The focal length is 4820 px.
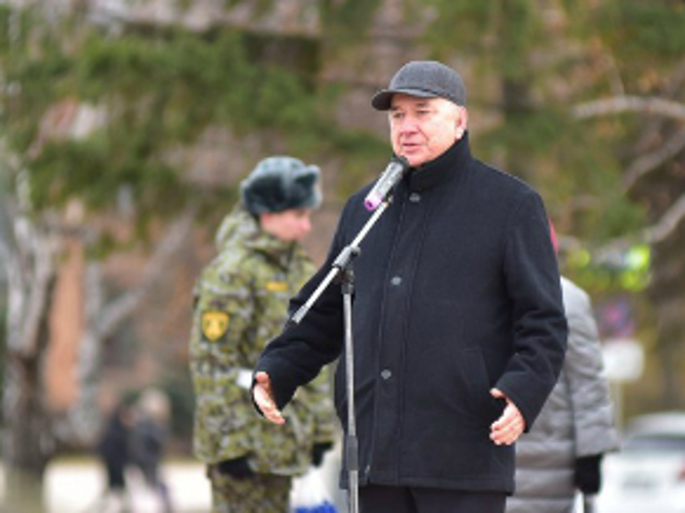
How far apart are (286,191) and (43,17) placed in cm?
1758

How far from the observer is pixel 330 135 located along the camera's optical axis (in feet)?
108

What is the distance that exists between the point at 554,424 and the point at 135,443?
5023 cm

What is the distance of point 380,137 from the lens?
33225mm

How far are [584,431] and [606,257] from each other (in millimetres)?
17734

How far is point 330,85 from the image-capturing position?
1343 inches

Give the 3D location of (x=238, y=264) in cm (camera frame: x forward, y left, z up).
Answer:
(1802, 39, -3)

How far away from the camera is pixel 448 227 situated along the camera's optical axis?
13470 millimetres

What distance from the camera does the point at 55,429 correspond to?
45.7m

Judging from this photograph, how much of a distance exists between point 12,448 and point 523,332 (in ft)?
101

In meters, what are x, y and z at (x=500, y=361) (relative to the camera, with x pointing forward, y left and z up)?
(13.34, -0.44, -0.29)

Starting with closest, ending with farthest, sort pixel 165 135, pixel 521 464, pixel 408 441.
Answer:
pixel 408 441, pixel 521 464, pixel 165 135

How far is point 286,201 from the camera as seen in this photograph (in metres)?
18.0

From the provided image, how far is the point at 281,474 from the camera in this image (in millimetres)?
17901

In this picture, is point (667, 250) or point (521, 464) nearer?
point (521, 464)

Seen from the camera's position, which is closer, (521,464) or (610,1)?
(521,464)

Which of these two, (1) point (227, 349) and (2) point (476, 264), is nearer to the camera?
(2) point (476, 264)

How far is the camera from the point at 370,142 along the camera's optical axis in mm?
32881

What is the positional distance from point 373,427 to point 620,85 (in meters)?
25.1

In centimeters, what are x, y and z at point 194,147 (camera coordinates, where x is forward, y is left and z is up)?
(3438, 106, 78)

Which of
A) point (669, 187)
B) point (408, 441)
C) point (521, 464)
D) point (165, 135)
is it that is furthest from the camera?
point (669, 187)

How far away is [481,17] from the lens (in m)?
32.2

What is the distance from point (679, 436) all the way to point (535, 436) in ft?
92.5
